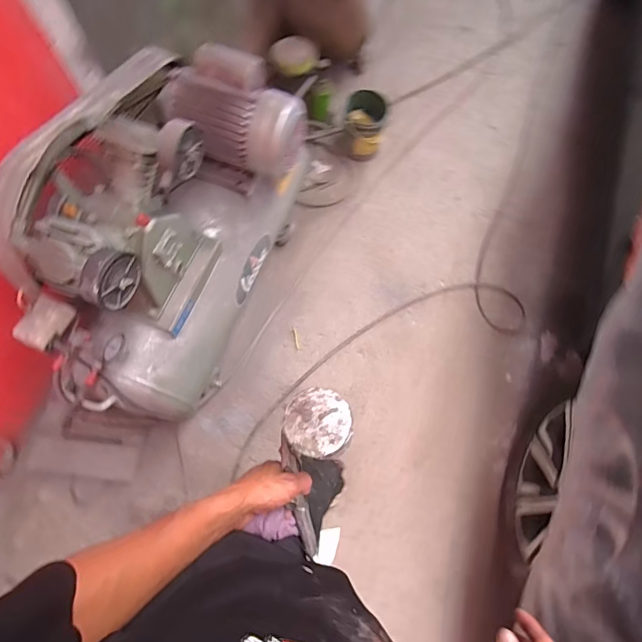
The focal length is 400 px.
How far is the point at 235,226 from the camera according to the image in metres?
1.03

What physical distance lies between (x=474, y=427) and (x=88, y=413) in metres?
1.14

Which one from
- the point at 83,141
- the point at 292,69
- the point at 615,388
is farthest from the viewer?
the point at 292,69

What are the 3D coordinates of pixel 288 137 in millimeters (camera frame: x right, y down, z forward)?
(-73, -417, 908)

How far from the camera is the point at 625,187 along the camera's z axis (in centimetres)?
119.8

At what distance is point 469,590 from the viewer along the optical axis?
1.10m

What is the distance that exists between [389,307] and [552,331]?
556mm

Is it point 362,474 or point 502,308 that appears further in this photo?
point 502,308

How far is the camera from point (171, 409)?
974mm

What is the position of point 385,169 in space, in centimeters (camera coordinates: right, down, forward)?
(25.3, -59.6, 157.4)

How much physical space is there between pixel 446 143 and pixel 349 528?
4.818 ft

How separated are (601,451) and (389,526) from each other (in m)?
0.60

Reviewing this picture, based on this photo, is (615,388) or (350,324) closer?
(615,388)

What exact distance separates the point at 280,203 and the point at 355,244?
386mm

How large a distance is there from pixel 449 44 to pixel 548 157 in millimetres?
697

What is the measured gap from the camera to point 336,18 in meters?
1.40

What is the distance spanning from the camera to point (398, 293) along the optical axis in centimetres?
141.5

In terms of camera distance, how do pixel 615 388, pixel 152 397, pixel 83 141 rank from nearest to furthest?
pixel 83 141 → pixel 615 388 → pixel 152 397

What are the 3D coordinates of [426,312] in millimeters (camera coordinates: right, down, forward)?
(366, -28, 1391)

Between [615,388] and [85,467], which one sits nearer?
[615,388]

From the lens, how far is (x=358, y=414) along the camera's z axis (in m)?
1.28

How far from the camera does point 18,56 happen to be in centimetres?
77.1

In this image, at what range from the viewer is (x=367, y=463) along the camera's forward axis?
1233mm
